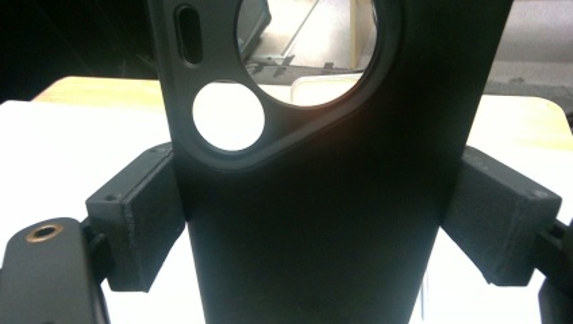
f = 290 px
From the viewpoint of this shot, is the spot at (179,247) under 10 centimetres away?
nope

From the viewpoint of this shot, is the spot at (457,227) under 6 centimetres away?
nope

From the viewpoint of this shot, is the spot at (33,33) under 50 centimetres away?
nope

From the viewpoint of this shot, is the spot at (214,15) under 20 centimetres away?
yep

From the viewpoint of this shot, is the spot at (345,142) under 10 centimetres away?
yep

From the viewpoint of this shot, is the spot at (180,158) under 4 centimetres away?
nope

